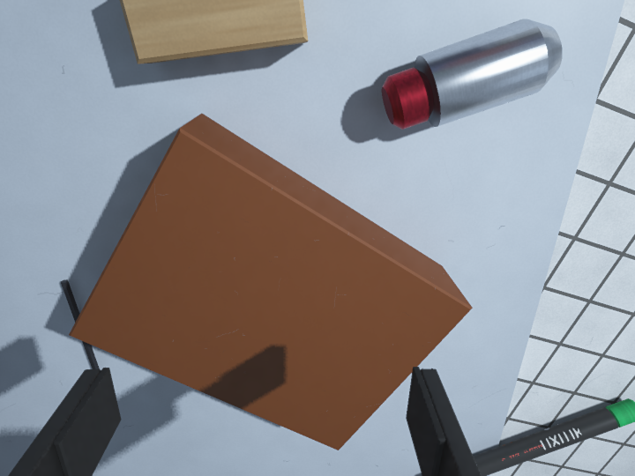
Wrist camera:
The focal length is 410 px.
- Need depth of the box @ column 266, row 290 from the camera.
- about 141 mm
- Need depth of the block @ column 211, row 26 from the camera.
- about 122 mm
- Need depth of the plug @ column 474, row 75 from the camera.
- about 127 mm
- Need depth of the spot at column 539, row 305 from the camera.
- about 196 mm
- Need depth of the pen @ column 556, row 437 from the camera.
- about 219 mm
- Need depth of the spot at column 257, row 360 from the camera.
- about 153 mm
